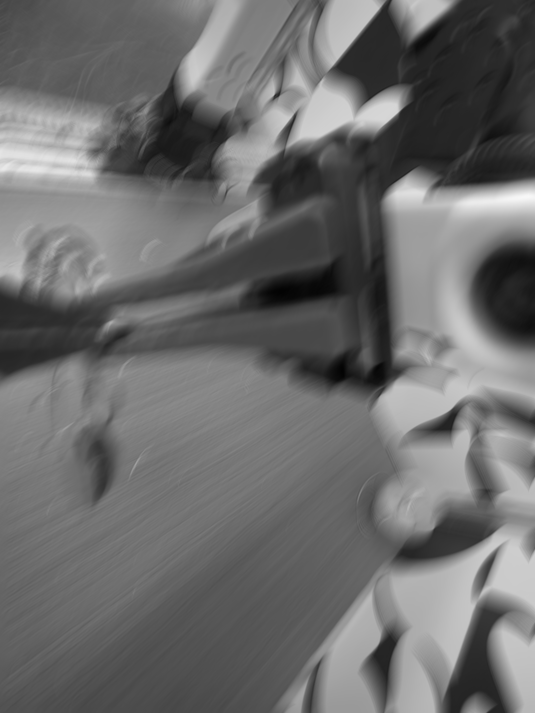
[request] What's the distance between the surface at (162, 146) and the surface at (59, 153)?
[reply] 13.2cm
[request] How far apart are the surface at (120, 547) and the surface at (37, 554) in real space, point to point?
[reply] 7.2cm
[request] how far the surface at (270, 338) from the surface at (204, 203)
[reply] 49.3cm
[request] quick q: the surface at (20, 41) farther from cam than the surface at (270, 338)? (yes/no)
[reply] Yes
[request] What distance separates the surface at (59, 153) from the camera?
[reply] 38.7cm
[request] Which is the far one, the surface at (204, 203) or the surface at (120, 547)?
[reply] The surface at (204, 203)
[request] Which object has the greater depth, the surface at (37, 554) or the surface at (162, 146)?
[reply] The surface at (162, 146)
